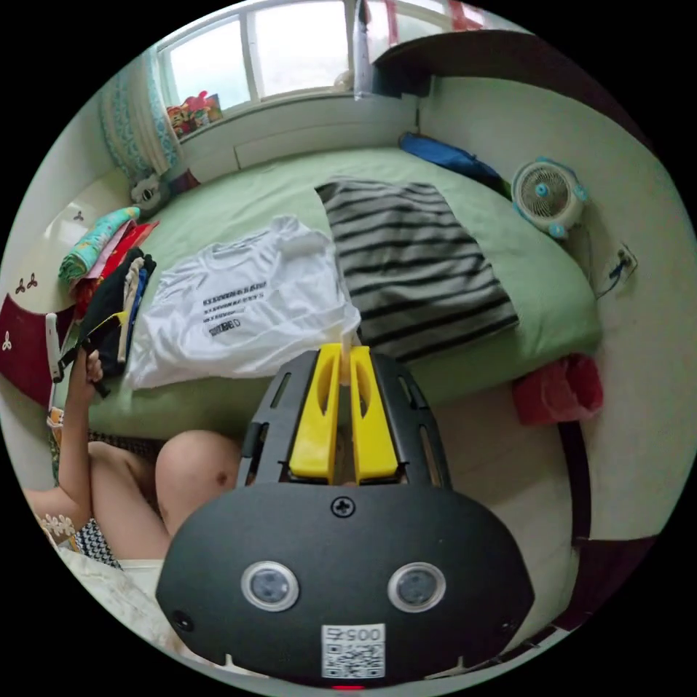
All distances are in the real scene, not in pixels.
distance from point x=473, y=231 to point x=443, y=347: 368 mm
deeper of point x=473, y=231 and point x=438, y=232: Point x=473, y=231
farther item, point x=443, y=347 vs point x=223, y=272: Point x=223, y=272
depth of point x=237, y=239: 466 mm
point x=466, y=304 depth: 268 mm
point x=172, y=419 depth estimate: 283 mm
